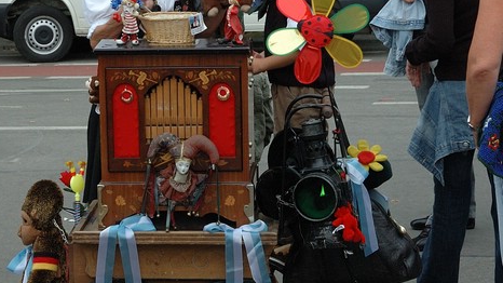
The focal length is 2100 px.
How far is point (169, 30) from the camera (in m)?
7.232
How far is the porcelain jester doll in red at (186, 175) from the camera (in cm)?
709.5
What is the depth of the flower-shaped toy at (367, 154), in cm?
755.5
